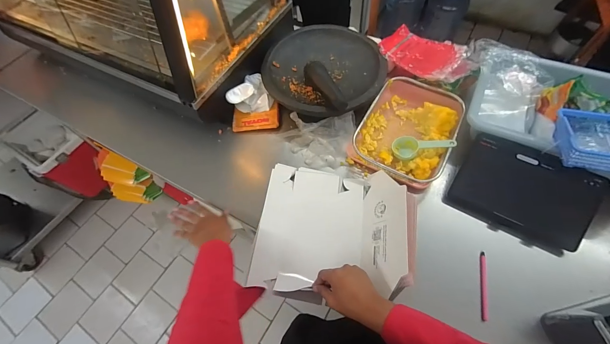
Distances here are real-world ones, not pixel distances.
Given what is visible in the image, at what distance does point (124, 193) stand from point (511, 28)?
98.83 inches

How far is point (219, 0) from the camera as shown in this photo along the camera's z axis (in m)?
0.615

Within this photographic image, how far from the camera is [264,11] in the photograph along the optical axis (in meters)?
0.801

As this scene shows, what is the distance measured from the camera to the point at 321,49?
32.61 inches

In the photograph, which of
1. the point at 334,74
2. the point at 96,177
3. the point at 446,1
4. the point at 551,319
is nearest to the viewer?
the point at 551,319

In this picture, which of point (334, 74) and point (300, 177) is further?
point (334, 74)

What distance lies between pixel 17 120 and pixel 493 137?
1.798 m

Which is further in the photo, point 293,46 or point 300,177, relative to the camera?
point 293,46

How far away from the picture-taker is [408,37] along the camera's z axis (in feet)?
2.627

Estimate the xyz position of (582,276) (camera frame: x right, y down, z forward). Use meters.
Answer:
(0.530, 0.200, 0.523)

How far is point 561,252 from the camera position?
551 mm

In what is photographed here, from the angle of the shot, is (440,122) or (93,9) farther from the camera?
(93,9)

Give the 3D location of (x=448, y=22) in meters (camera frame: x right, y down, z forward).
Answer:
(0.905, -0.939, 1.723)

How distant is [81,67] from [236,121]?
56.2cm

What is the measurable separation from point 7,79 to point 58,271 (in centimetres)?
93.4

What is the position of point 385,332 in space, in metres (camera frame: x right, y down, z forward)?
(0.119, 0.235, 0.400)

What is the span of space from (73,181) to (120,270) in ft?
1.577

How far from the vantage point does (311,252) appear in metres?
0.603

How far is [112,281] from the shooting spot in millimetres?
1323

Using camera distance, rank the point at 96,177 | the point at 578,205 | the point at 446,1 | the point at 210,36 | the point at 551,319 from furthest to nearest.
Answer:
the point at 446,1
the point at 96,177
the point at 210,36
the point at 578,205
the point at 551,319

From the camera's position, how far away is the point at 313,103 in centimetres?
72.1

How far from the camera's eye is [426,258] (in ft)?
2.209

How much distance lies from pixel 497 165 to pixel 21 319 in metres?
1.951
